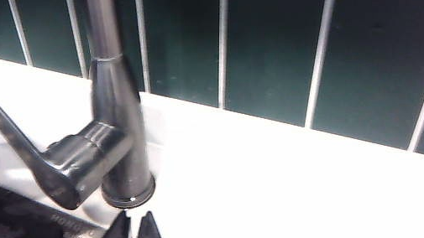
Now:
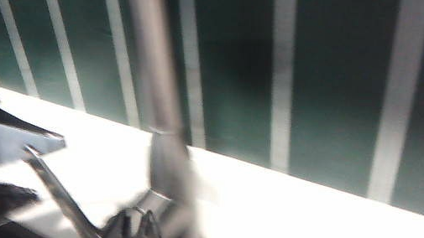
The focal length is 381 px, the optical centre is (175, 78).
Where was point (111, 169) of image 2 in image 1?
[60, 122]
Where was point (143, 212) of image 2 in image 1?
[88, 138]
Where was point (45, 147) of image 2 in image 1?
moved
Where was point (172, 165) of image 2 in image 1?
[115, 94]
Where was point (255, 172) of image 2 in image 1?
[198, 112]
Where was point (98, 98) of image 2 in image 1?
[45, 49]
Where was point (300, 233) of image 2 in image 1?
[239, 167]
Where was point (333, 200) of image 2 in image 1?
[267, 130]
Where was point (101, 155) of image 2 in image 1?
[49, 108]
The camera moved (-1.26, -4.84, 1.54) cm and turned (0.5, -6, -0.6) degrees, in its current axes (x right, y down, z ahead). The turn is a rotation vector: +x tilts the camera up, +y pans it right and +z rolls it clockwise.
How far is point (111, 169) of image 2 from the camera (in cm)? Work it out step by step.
Same point in image 1: (60, 122)
Lens distortion: small
Corrected for the turn = (60, 122) rotated by (-0.5, 6, 0.6) degrees = (102, 123)
Shift in y = 123 − 169 = -46 px
Pixels from centre = 123 − 78 = 45 px
Depth = (focal length × move down − pixels from centre × move ahead) ÷ shift = (381 × (-4.84) − 45 × 1.54) ÷ (-46) = (-1844.04 − 69.3) ÷ (-46) = -1913.34 ÷ (-46) = 41.6 cm
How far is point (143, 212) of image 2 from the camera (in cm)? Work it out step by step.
Same point in image 1: (88, 138)
Lens distortion: small
Corrected for the turn = (88, 138) rotated by (-0.5, 6, 0.6) degrees = (128, 140)
Shift in y = 140 − 212 = -72 px
Pixels from centre = 140 − 78 = 62 px
Depth = (focal length × move down − pixels from centre × move ahead) ÷ shift = (381 × (-4.84) − 62 × 1.54) ÷ (-72) = (-1844.04 − 95.48) ÷ (-72) = -1939.52 ÷ (-72) = 26.9 cm
